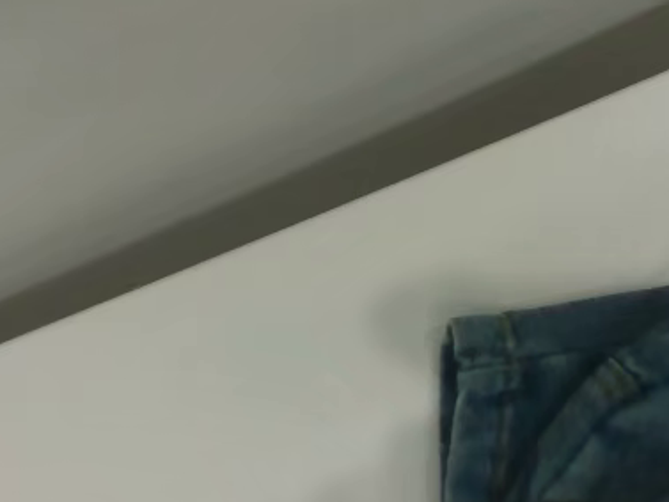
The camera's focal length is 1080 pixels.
1. Calculate the distance from pixel (x=481, y=201) to pixel (x=361, y=366). (in centimeters)
approximately 7.0 centimetres
2. Now find how far pixel (x=566, y=251) is from pixel (x=153, y=497). (in centimeters)
approximately 16.1 centimetres
3. Please estimate how far pixel (x=410, y=57) lies from pixel (x=330, y=259). (in centimeters)
approximately 11.2 centimetres
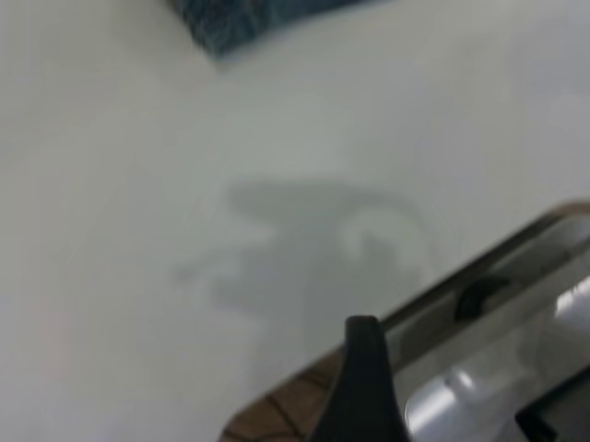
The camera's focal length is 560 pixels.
4. Calculate the distance from the pants at pixel (x=239, y=17) to pixel (x=247, y=403). (in centimeters)
approximately 26.0 centimetres
5. Now find how far pixel (x=368, y=296) is from pixel (x=185, y=286). (in centimeters)
approximately 12.6 centimetres
6. Please estimate how far pixel (x=153, y=289) lies from pixel (x=486, y=13). (in centimeters)
approximately 31.1 centimetres
